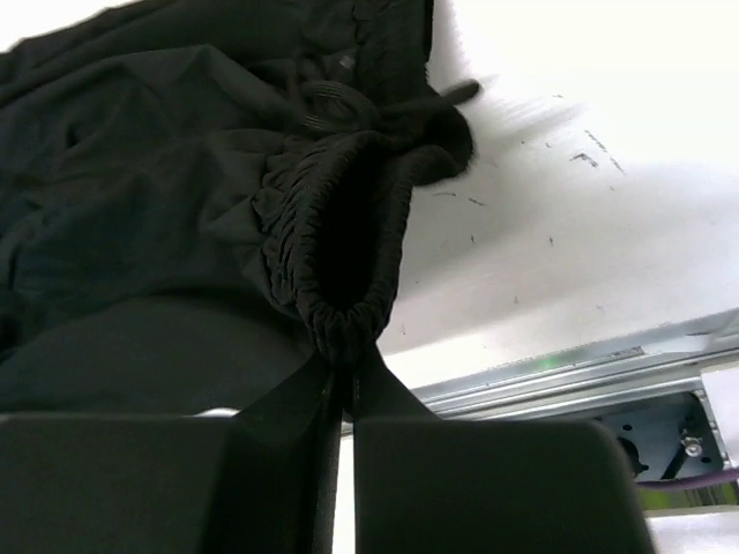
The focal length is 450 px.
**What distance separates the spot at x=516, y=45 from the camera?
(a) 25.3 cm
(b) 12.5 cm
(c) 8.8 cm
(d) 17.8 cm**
a

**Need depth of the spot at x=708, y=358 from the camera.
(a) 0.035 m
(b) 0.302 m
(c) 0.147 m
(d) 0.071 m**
b

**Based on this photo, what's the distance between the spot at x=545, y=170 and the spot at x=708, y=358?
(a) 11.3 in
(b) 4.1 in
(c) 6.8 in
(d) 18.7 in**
c

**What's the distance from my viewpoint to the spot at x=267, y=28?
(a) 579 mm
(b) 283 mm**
b

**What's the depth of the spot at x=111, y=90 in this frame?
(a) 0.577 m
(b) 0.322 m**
b

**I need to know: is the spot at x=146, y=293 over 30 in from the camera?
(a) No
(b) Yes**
a

